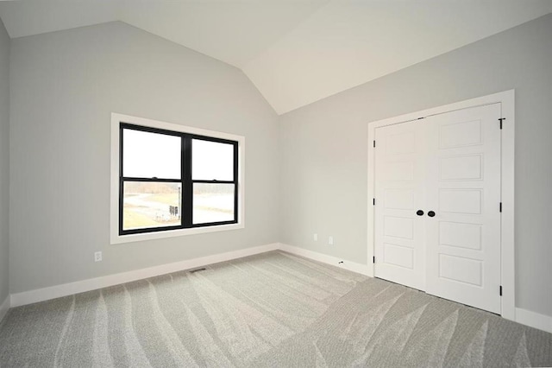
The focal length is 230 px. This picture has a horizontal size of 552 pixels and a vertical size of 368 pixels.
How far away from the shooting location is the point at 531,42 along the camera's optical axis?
2.25 meters

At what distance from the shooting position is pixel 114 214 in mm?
3064

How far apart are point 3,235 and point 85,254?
2.49ft

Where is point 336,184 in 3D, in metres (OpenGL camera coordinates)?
(1.03, -0.01, -3.94)

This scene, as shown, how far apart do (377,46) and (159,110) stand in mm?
3149

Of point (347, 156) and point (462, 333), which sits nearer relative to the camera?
point (462, 333)

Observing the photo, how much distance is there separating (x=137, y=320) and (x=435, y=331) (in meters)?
2.78

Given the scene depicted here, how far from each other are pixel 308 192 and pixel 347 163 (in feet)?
3.14

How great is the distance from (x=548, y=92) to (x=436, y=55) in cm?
114

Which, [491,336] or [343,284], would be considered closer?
[491,336]

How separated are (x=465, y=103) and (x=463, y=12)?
91 centimetres

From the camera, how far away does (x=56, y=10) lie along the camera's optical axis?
2.37 metres

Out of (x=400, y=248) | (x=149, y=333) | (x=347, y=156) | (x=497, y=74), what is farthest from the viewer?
(x=347, y=156)

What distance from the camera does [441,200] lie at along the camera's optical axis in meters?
2.83

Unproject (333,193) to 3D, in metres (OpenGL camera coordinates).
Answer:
(0.98, -0.16, -4.00)

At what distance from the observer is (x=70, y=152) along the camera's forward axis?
2.78 metres

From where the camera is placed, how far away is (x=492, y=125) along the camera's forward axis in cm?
246

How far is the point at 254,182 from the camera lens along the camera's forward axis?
4.59 m

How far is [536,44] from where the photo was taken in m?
2.22

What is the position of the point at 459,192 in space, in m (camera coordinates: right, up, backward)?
(2.12, -0.09, -2.70)

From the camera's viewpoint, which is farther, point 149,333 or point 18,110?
point 18,110

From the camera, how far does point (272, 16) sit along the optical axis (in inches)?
120

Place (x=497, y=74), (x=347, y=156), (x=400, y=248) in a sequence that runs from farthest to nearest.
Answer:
(x=347, y=156)
(x=400, y=248)
(x=497, y=74)
